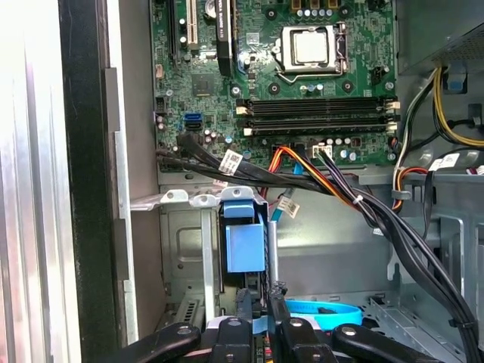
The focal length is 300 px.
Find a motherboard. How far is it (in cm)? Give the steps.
Position in the image: (258, 76)
Endpoints: (154, 83), (395, 83)
Size in the image = 395 - 154 = 241 px
Physical size ≈ 24.4 cm
Depth = focal length * physical size / size in the image = 300 * 24.4 / 241 = 30.4 cm
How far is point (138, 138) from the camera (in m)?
0.241
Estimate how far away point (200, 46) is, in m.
0.295
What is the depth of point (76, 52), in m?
0.142
